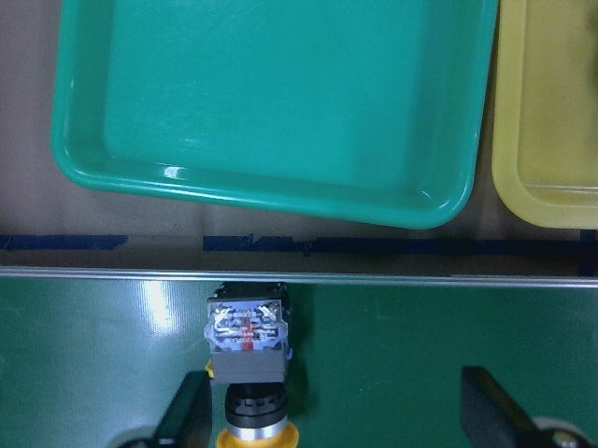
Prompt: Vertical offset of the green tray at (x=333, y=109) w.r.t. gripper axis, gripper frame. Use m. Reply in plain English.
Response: Seen from the wrist camera, the green tray at (x=333, y=109) sits off the gripper axis vertically, at 0.116 metres up.

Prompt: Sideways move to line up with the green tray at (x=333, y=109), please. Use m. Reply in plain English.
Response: Lining my fingers up with the green tray at (x=333, y=109) takes a sideways move of 0.008 metres right.

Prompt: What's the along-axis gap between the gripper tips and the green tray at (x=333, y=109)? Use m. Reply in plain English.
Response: The remaining forward travel before the fingers are even with the green tray at (x=333, y=109) is 0.126 metres.

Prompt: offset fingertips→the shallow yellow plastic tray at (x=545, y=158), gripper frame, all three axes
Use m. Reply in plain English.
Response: Your fingertips get to the shallow yellow plastic tray at (x=545, y=158) if you move the hand 0.140 metres right, 0.086 metres up and 0.121 metres forward.

